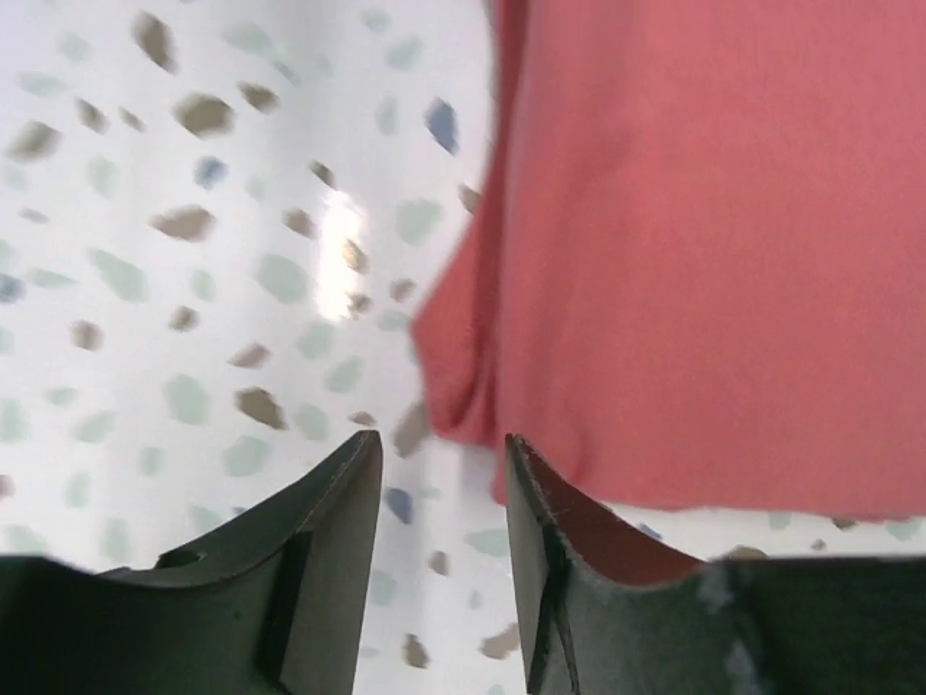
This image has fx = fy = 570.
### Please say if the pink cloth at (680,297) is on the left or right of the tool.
right

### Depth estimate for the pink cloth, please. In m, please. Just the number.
0.204

